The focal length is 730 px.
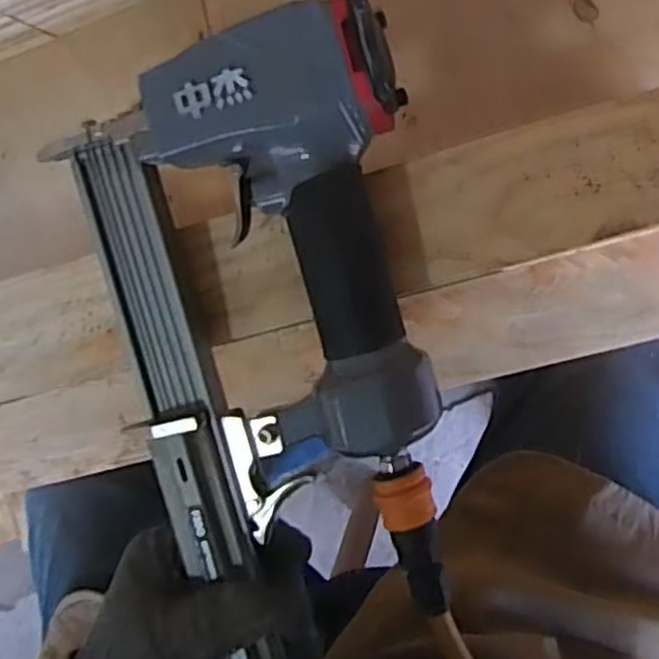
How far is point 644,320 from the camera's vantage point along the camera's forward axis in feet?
1.35

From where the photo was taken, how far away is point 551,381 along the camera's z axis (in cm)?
54.1

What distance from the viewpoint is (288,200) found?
1.047 ft

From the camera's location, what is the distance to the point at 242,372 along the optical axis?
1.533 feet

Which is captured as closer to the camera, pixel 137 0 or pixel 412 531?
pixel 412 531

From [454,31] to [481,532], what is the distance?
34.1 centimetres

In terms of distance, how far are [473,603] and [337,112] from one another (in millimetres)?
333

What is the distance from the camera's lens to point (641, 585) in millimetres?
465

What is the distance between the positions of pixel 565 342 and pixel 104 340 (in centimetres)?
25.6

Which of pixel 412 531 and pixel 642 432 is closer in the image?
pixel 412 531

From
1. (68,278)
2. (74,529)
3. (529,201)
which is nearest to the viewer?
(529,201)

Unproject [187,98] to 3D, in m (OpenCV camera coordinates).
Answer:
(-0.058, -0.098, 0.305)

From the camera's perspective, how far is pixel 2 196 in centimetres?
54.3

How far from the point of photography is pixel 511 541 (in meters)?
0.51

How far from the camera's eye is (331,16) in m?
0.28

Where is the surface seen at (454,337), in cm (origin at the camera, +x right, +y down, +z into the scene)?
(7.7, 0.3, 43.5)

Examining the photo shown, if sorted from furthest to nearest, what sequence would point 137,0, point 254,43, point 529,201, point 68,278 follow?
1. point 137,0
2. point 68,278
3. point 529,201
4. point 254,43

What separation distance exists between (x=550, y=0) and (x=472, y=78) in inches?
2.63

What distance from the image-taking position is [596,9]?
0.41 metres

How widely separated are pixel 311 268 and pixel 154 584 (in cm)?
17.3

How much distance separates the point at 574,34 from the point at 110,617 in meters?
0.40

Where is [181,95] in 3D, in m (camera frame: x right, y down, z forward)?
(-0.061, -0.099, 0.305)

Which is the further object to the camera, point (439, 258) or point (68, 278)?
point (68, 278)
